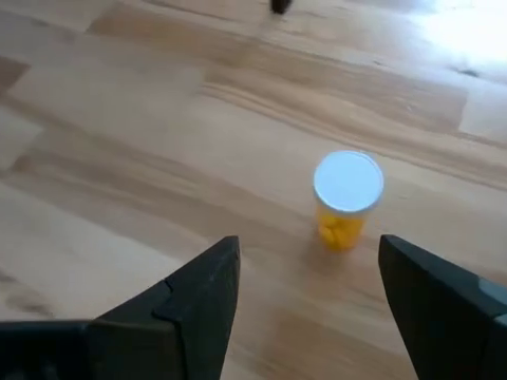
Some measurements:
How wide does the white cap measure? 2.6 cm
Camera distance of the white cap? 13.1 cm
